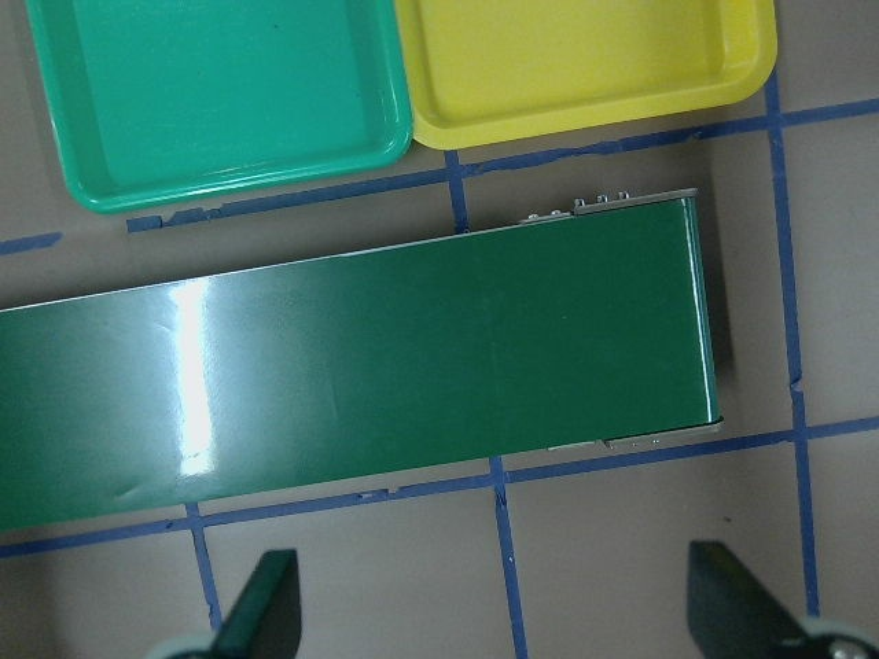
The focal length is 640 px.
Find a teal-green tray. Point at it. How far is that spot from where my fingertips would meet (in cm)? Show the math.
Where the fingertips would meet: pixel (489, 559), depth ≈ 16.0 cm
Teal-green tray: pixel (187, 99), depth ≈ 46.5 cm
Forward = object depth − fingertip depth = 46.5 − 16.0 = 30.5 cm
Right of the fingertips ≈ -19.7 cm
Down from the fingertips ≈ -22.6 cm
Distance = √(forward² + right² + down²) = √(30.5² + (-19.7)² + (-22.6)²) = 42.8 cm
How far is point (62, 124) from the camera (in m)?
0.449
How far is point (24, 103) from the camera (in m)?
0.469
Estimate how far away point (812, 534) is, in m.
0.507
